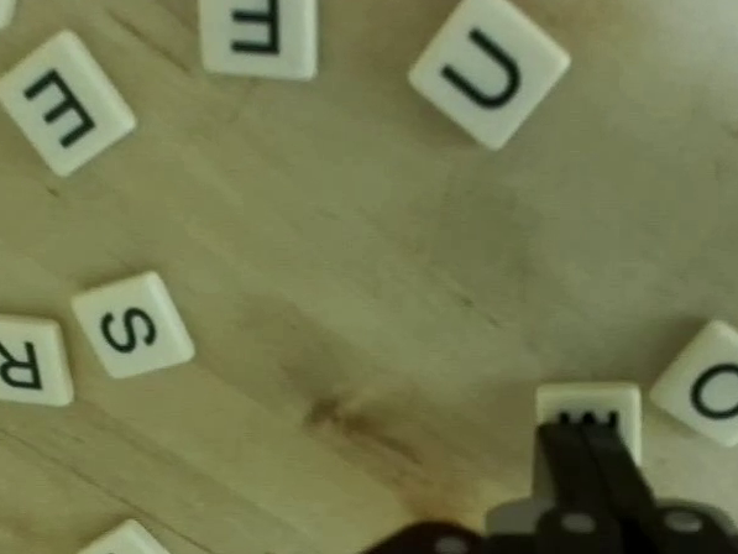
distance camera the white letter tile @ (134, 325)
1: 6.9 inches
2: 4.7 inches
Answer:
1
